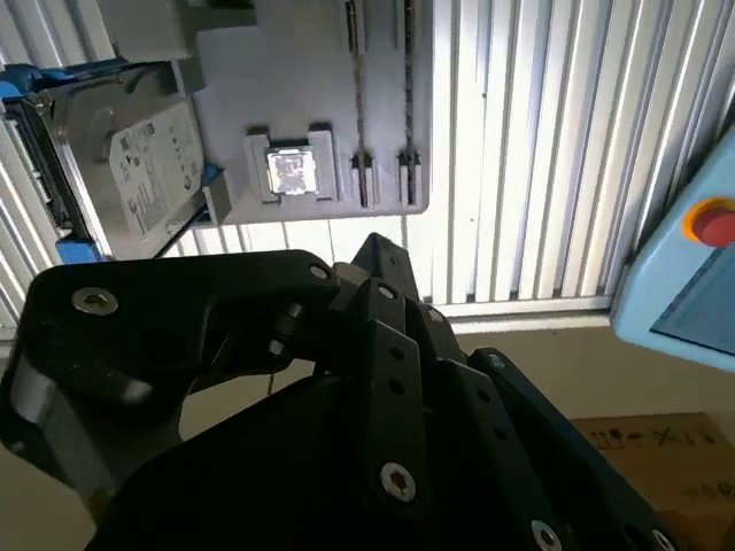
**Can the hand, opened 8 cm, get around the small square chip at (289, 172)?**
Yep.

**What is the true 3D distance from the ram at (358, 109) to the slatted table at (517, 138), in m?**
About 0.123 m.

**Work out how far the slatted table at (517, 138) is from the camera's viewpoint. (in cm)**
About 34.6 cm.

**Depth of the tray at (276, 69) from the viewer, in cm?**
About 31.4 cm.

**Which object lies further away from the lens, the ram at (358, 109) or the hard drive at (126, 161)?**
The ram.

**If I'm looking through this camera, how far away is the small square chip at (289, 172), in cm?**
About 34.1 cm.

